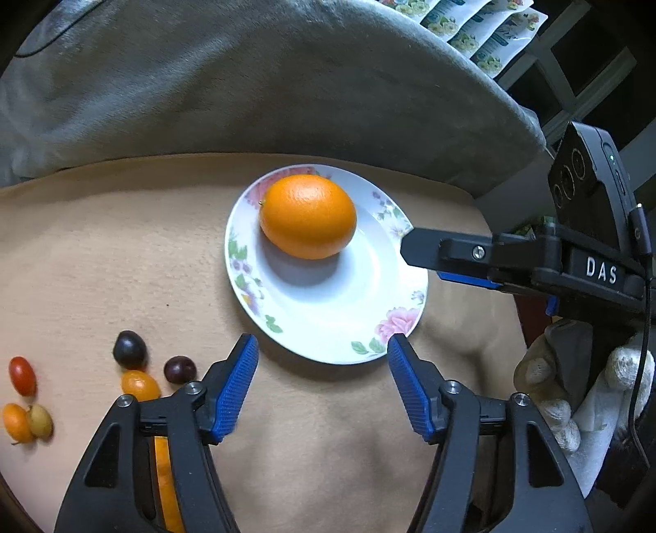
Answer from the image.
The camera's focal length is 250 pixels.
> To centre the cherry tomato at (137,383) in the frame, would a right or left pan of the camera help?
Left.
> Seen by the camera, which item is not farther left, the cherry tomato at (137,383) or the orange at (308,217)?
The orange.
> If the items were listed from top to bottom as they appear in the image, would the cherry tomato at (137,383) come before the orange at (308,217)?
No.
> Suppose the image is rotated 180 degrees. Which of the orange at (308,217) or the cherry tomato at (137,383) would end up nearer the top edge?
The cherry tomato.
